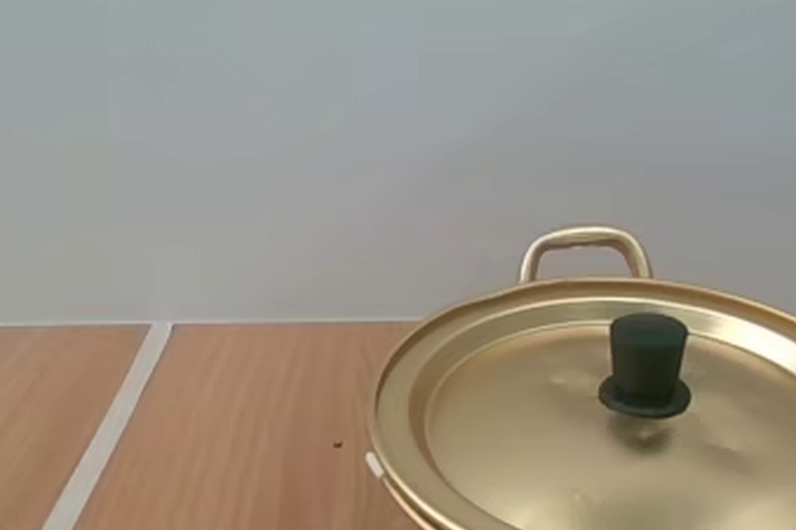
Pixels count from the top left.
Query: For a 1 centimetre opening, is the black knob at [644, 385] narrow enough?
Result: no
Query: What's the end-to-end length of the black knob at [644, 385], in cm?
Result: 3.1 centimetres
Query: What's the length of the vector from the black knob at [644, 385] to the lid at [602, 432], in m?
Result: 0.019 metres
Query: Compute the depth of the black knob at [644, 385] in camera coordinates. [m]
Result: 0.272 metres
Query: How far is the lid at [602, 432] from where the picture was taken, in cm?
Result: 27.1 centimetres
